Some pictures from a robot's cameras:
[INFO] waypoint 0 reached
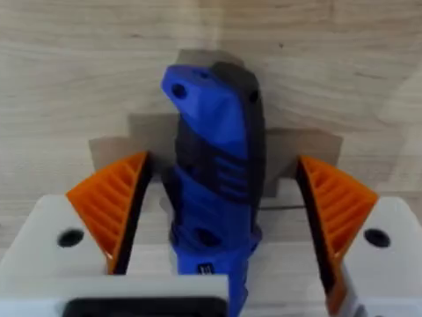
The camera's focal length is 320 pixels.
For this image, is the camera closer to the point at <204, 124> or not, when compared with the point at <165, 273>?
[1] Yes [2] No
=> 1
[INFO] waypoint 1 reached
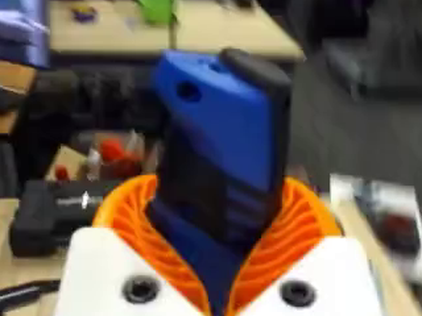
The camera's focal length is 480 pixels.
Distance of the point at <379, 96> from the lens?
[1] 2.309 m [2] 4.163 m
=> 2
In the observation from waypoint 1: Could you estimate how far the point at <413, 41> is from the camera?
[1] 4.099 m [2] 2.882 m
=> 1
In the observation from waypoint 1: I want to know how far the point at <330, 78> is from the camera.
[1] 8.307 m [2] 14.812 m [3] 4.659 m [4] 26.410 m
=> 3
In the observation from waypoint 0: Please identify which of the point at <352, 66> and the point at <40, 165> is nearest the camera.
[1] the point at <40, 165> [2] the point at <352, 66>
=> 2
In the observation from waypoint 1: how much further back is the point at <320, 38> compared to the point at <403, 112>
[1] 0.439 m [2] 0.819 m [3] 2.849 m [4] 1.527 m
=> 2
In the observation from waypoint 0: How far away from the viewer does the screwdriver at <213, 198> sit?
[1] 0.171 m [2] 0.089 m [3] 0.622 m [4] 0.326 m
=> 1
